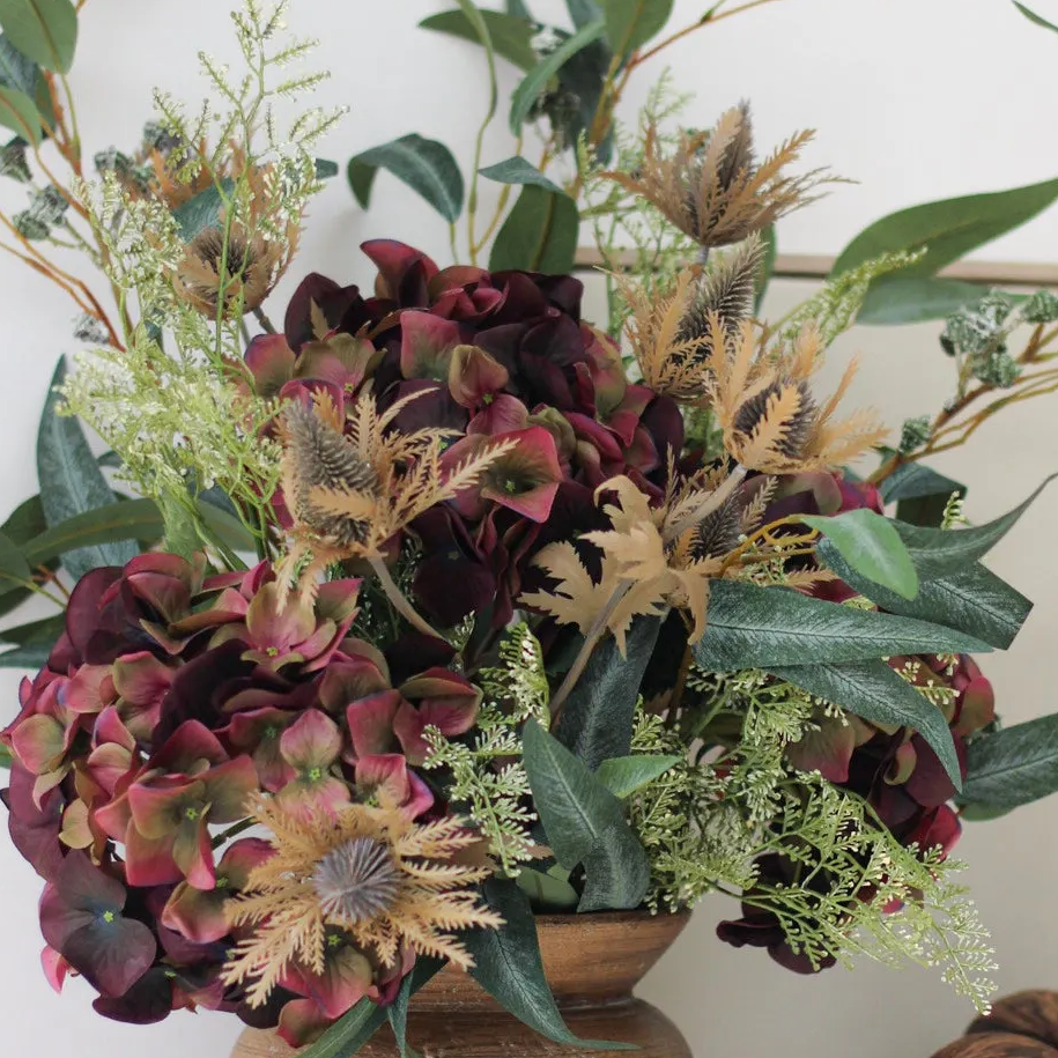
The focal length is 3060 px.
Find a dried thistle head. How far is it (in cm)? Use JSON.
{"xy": [353, 888], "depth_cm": 100.0}
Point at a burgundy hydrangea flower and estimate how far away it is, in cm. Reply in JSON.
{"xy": [198, 766], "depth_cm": 105.3}
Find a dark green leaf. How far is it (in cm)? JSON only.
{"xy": [811, 630], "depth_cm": 108.1}
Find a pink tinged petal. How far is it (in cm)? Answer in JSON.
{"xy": [94, 926], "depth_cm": 109.0}
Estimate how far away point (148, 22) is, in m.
1.383
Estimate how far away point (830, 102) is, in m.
1.492
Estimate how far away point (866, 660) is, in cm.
109.4
